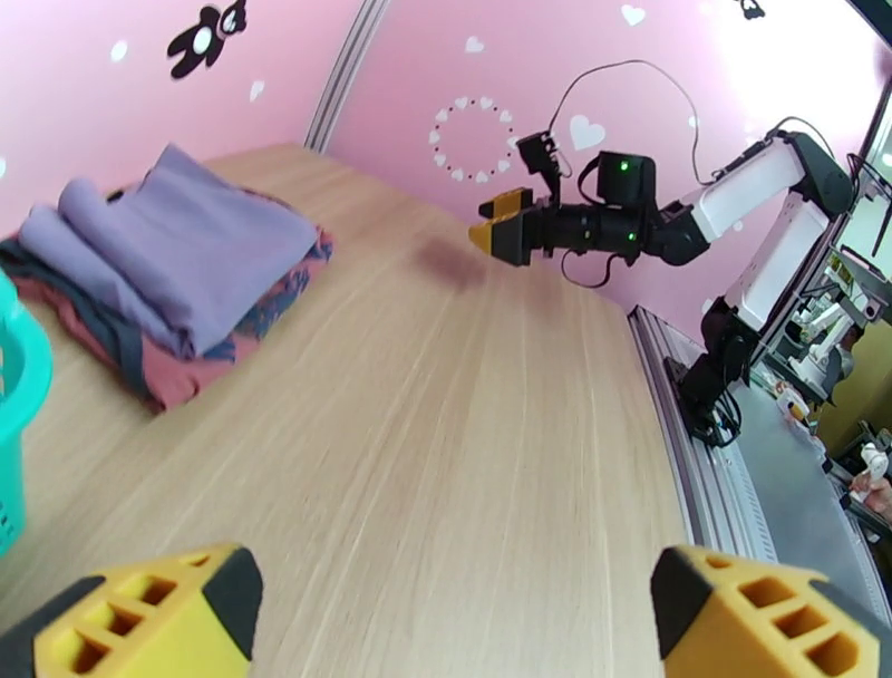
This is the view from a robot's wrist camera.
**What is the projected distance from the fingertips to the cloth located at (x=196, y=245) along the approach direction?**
around 27.8 centimeters

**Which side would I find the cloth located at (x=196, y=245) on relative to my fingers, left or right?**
left

